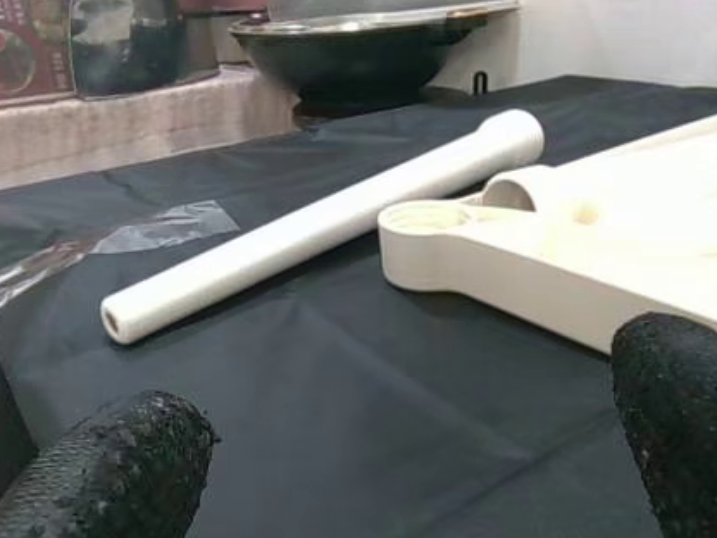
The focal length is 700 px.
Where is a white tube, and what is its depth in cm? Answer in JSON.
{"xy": [509, 142], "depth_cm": 55.7}
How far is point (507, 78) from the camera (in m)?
1.120
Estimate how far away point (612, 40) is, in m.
0.957
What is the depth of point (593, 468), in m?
0.258
